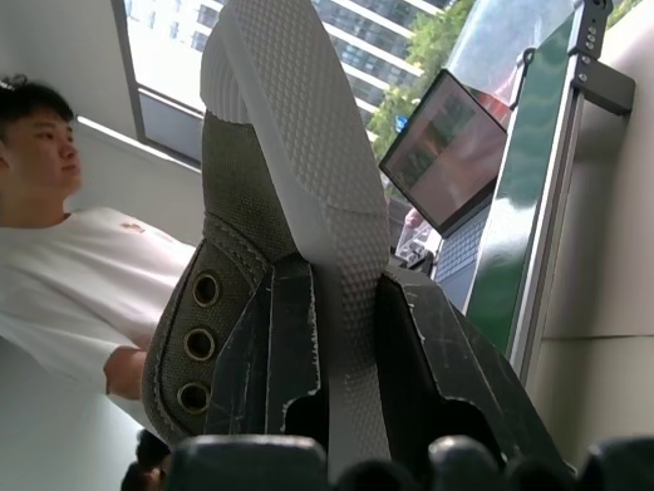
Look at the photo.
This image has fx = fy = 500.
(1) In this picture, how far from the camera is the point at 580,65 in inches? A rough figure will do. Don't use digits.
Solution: Seventeen inches
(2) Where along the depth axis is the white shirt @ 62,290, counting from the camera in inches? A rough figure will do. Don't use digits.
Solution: Thirty-four inches
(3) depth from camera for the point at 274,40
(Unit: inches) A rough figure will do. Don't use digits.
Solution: Four inches
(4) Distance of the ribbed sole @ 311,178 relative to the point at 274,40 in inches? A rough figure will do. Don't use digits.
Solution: One inch
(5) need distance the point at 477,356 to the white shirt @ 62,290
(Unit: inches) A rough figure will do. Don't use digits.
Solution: Thirty-six inches
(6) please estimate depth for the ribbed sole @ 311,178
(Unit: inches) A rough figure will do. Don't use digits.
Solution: Three inches
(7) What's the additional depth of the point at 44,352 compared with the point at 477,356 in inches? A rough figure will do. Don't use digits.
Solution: Thirty inches
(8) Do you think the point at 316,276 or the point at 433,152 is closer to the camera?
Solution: The point at 316,276
